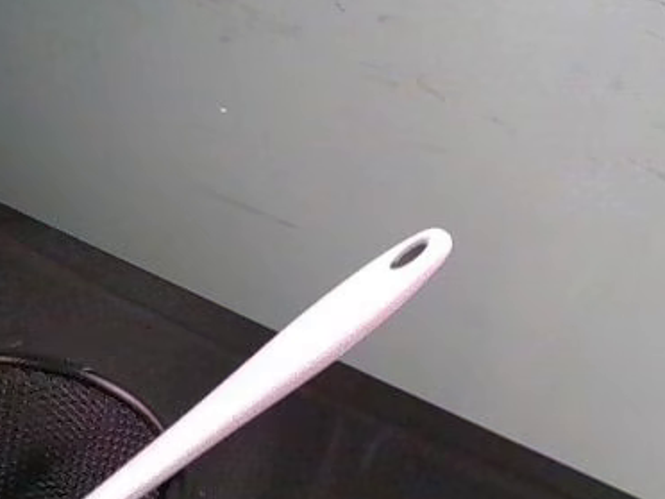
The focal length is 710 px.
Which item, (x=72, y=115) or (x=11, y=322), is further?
(x=72, y=115)

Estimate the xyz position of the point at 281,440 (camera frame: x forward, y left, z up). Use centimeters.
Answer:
(35.5, 2.6, -9.8)

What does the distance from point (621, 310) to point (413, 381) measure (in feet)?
0.753

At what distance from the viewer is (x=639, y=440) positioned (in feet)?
2.355

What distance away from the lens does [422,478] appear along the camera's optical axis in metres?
0.362

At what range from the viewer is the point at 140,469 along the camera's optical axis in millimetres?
172

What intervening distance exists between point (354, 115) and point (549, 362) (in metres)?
0.321

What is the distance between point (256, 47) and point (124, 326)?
16.10 inches

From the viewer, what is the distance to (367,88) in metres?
0.699

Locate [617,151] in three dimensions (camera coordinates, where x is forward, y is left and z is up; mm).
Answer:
(647, -259, 89)

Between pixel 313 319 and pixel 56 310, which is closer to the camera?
pixel 313 319

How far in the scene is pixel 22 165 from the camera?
85.3 centimetres

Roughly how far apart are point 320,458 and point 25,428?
18.2 cm

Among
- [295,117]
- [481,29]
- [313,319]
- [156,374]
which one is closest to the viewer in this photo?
[313,319]

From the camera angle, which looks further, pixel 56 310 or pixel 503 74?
pixel 503 74

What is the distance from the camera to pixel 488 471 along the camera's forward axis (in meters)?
0.385

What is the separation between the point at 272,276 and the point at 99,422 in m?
0.595

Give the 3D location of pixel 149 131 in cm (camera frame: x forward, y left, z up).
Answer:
(78.6, 20.2, 12.9)

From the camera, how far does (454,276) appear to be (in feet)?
2.385

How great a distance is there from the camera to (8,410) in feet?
0.648

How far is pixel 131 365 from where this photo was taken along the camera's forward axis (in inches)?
14.59

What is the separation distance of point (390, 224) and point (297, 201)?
4.06 inches

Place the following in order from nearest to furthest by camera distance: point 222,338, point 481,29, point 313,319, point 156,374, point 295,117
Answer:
point 313,319 < point 156,374 < point 222,338 < point 481,29 < point 295,117
